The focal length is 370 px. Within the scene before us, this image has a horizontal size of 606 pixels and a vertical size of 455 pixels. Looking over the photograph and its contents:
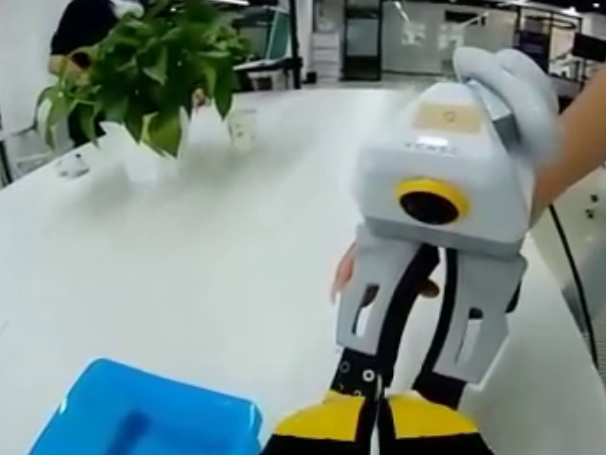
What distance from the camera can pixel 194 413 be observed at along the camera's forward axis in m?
0.192

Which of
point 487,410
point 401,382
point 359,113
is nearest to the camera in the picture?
point 487,410

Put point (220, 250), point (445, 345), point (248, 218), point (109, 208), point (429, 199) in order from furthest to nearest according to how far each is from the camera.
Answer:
1. point (109, 208)
2. point (248, 218)
3. point (220, 250)
4. point (445, 345)
5. point (429, 199)

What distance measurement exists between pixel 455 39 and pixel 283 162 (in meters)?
5.546

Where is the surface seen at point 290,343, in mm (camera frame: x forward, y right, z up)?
(284, -12, -91)

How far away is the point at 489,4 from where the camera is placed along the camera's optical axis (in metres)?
4.464

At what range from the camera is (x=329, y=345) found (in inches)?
10.93

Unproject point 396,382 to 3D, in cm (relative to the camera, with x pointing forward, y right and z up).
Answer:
(23.9, 6.3, -10.9)

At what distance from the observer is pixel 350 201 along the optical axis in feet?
1.699

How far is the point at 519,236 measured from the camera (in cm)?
12.8

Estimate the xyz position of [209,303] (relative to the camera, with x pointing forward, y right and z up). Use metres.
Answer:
(0.336, -0.089, -0.070)

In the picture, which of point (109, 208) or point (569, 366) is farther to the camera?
point (109, 208)

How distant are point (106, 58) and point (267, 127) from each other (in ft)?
1.758

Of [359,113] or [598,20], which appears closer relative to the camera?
[359,113]

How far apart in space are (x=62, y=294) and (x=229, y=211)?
0.839 feet

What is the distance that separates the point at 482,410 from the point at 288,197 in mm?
400

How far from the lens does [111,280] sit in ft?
1.242

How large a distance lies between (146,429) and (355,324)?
167 mm

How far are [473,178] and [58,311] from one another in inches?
15.89

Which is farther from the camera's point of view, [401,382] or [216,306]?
[216,306]

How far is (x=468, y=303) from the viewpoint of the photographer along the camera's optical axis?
0.149 meters

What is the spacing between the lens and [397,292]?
170 mm

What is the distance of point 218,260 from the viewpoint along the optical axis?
0.399 metres
